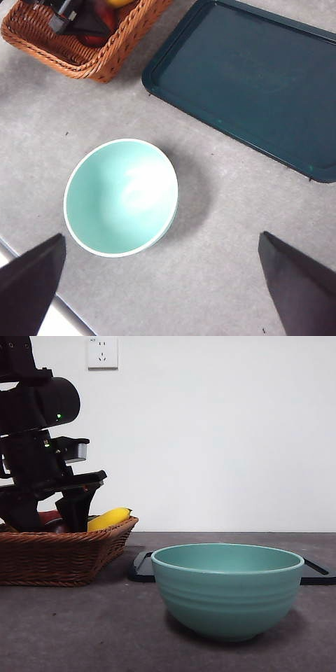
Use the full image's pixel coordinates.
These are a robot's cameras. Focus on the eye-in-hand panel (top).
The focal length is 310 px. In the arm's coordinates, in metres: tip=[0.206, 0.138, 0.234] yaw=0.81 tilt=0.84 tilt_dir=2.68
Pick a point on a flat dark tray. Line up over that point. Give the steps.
Flat dark tray: pixel (269, 77)
Going straight down, the gripper lands at: (227, 284)
Gap right in the picture ≈ 0.066 m
Gap up in the picture ≈ 0.224 m
Picture right, in the arm's axes = (cos(yaw), sin(yaw)) = (cos(0.81), sin(0.81)) = (0.689, 0.724)
Picture up, in the arm's axes = (-sin(yaw), cos(yaw)) = (-0.724, 0.689)
Move = gap right × picture right + gap up × picture up = 0.066 × (0.689, 0.724) + 0.224 × (-0.724, 0.689) = (-0.117, 0.202) m
Target = tip + move = (0.206, 0.138) + (-0.117, 0.202) = (0.089, 0.340) m
Distance to move = √((-0.117)² + 0.202²) = 0.233 m
Lined up before the move (within 0.02 m)? 0.233 ≥ 0.02, so no
